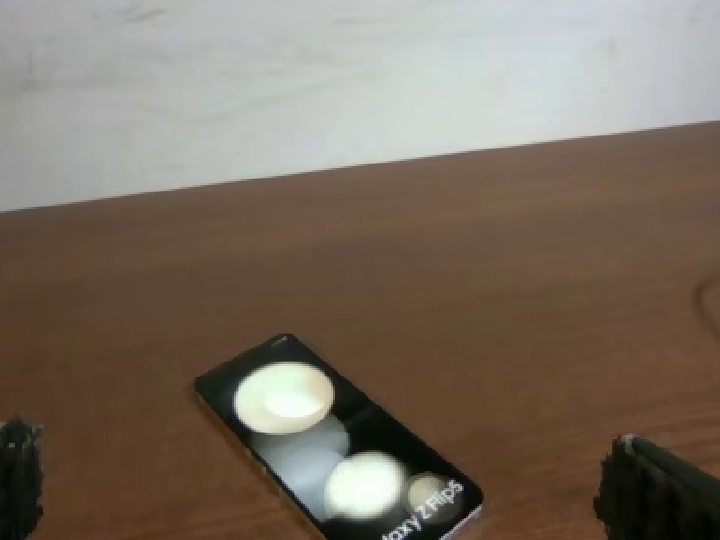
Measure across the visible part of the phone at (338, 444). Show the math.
True size: about 6.9 cm
Edges: (284, 493), (380, 407)
Apparent size = sqrt((380 - 284)^2 + (493 - 407)^2) = 129 px
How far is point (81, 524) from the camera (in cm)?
28.9
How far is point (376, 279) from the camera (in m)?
0.455
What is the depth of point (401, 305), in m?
0.424
